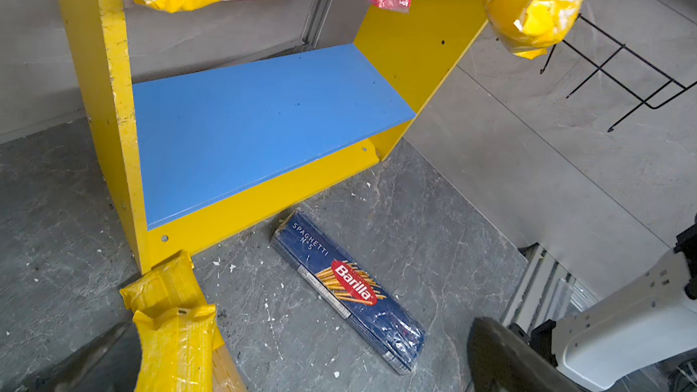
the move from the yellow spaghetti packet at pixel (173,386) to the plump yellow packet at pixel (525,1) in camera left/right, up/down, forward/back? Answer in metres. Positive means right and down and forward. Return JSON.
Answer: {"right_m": 0.287, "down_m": -0.323, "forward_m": -0.119}
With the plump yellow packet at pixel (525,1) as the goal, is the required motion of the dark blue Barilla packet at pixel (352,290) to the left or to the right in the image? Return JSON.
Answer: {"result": "right"}
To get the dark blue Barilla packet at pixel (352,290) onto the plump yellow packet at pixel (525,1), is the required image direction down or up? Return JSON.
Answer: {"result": "up"}
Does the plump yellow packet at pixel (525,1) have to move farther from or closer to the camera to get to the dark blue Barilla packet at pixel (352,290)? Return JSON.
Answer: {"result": "farther"}
